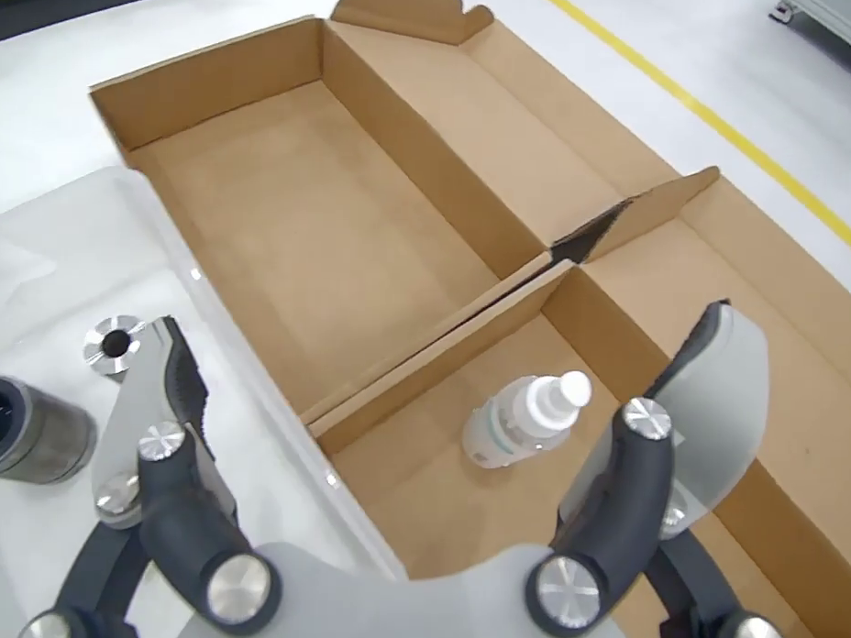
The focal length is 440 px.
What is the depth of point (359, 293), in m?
0.347
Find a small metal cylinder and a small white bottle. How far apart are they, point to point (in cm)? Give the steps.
Small metal cylinder: pixel (8, 446), depth: about 20.7 cm
Small white bottle: pixel (530, 416), depth: about 20.5 cm
Offset in the image plane: about 25.9 cm
Depth offset = 20.7 - 20.5 = 0.2 cm
Total distance = sqrt(offset in the image plane^2 + depth offset^2) = sqrt(25.9^2 + 0.2^2) = 25.9 cm
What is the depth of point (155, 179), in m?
0.374
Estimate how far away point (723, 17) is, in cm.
193.7
